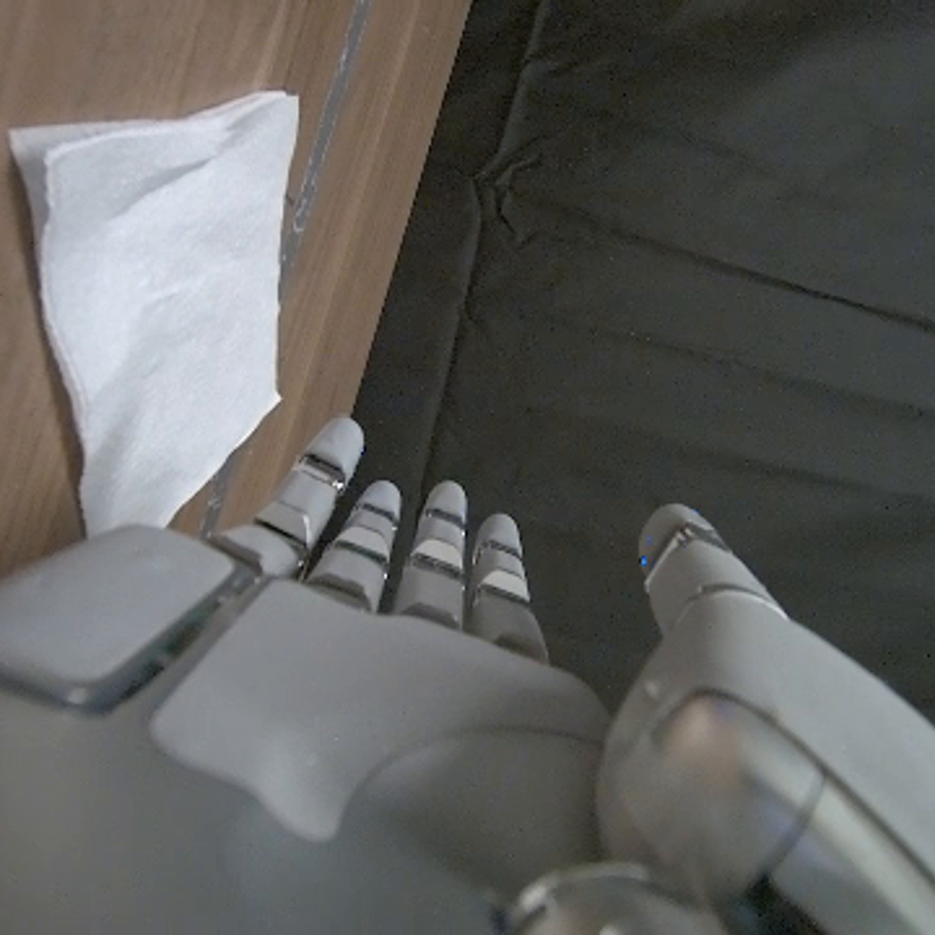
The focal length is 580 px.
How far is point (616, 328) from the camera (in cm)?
59.1
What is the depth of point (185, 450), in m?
0.257
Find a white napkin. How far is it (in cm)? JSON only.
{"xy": [157, 193], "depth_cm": 19.0}
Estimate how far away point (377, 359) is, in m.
0.576
